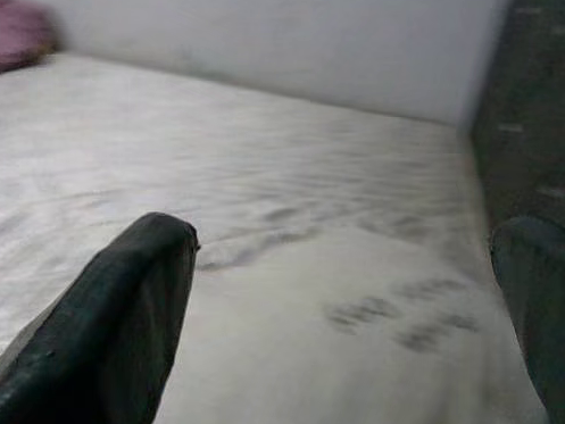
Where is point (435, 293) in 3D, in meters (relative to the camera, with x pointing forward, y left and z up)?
(0.397, -0.134, -0.071)

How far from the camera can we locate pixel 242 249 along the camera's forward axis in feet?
2.249

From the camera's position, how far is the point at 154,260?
0.078m

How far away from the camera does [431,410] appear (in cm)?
31.5

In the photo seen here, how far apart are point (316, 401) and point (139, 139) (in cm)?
78.1

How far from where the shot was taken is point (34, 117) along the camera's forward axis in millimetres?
1002

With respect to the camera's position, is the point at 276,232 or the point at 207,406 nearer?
the point at 207,406

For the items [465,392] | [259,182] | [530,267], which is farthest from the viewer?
[259,182]

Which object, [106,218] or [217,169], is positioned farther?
[217,169]

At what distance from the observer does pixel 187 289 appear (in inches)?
3.92

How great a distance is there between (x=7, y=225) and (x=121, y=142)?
0.996 feet

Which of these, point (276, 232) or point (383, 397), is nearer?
point (383, 397)

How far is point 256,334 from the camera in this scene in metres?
0.332

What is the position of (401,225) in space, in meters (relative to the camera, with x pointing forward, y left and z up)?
(0.773, -0.202, -0.023)

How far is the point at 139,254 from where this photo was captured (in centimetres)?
7.7

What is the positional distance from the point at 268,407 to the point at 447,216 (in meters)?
0.609

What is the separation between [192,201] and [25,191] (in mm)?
264

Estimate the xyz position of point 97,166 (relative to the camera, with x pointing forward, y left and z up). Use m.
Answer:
(0.856, 0.333, 0.083)

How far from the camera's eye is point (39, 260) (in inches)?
24.83

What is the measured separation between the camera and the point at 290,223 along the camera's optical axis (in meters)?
0.751

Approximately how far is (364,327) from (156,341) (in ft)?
0.954

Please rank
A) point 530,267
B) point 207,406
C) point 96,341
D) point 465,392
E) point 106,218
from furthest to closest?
point 106,218 → point 465,392 → point 207,406 → point 530,267 → point 96,341

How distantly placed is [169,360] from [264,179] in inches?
30.64
